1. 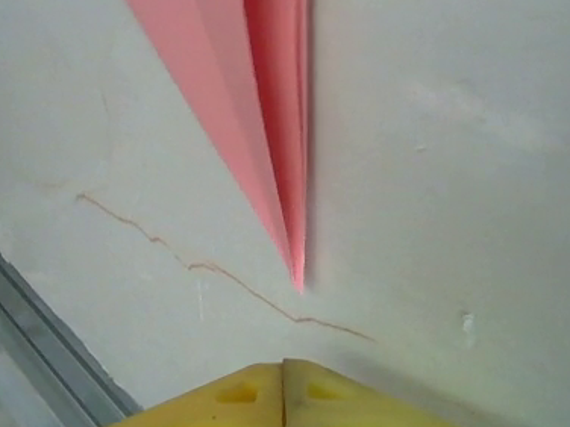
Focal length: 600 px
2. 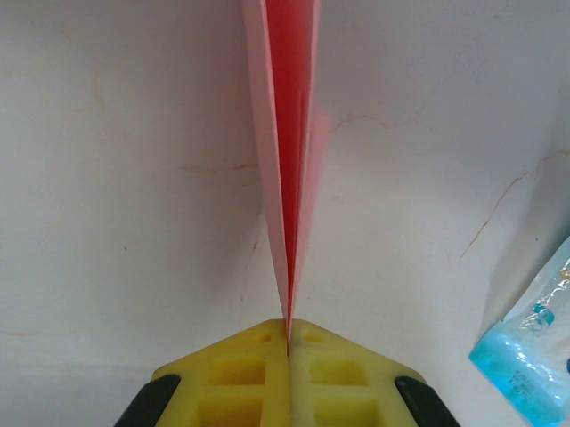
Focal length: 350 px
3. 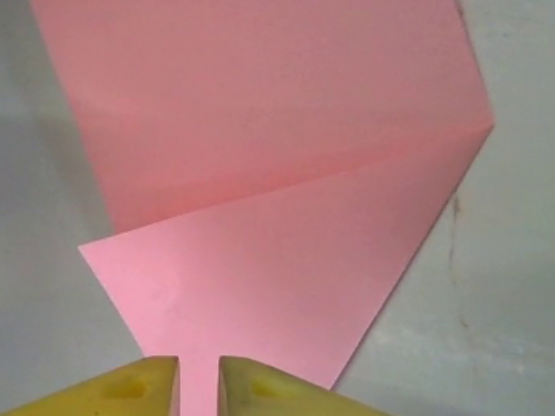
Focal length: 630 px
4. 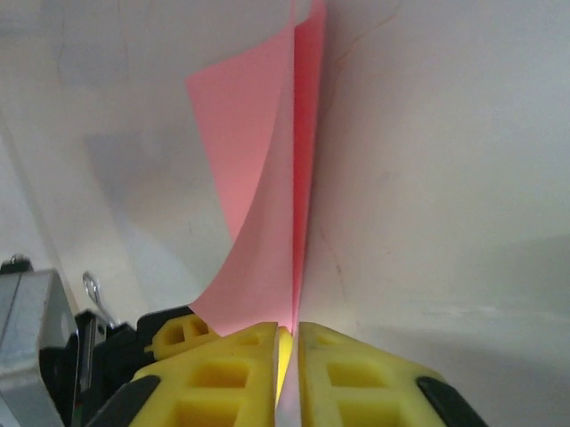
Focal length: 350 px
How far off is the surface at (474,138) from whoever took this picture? 9.1cm
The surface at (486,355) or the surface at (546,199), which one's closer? the surface at (546,199)
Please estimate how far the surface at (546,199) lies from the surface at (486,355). 5.2cm
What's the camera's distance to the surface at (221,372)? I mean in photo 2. 7.2cm
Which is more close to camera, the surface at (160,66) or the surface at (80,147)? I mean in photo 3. the surface at (160,66)
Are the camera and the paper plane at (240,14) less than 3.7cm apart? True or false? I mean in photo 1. false
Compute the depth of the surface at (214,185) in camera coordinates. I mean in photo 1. 11.0cm
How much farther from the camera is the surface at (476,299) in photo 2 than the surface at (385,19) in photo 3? 8.2cm
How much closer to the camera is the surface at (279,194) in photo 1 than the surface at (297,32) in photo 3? 3.8cm
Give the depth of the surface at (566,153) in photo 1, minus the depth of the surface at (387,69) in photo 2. -11.3cm
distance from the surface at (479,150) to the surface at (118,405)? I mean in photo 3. 7.8cm
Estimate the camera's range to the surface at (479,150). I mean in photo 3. 11.8cm
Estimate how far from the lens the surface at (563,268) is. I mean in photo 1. 6.7cm
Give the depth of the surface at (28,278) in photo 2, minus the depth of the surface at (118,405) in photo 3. 4.7cm
